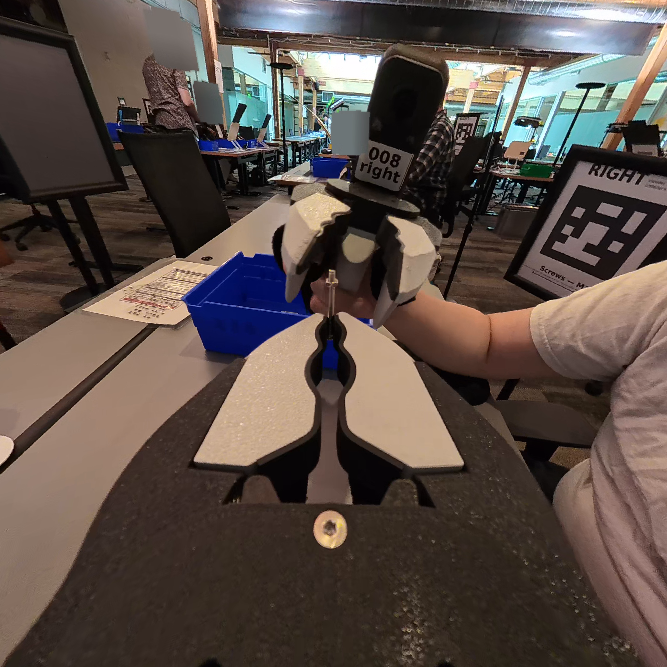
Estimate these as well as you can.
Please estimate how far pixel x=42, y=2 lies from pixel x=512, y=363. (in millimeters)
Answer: 8810
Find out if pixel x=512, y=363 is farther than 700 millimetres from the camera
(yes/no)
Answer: no
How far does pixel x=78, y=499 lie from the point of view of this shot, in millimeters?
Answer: 276
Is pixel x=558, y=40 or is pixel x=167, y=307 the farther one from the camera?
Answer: pixel x=558, y=40
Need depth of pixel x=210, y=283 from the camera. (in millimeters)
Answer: 472
